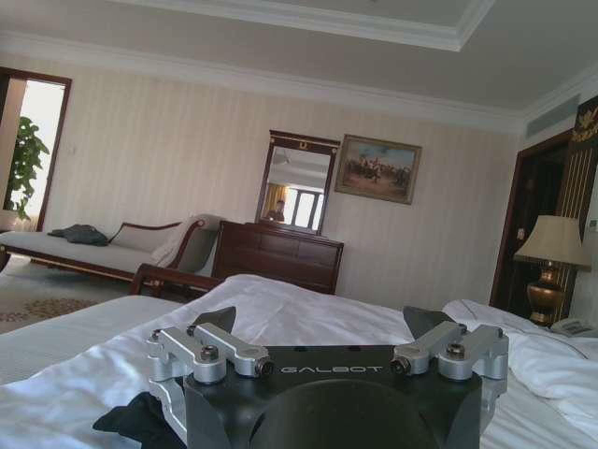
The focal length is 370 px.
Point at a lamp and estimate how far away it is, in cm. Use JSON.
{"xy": [553, 245], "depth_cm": 228.4}
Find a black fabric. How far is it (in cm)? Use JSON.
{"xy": [84, 234], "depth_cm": 345.8}
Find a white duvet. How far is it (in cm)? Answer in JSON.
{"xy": [50, 409], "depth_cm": 47.9}
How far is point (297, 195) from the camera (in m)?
3.751
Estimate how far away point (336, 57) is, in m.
3.214
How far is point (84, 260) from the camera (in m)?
3.193
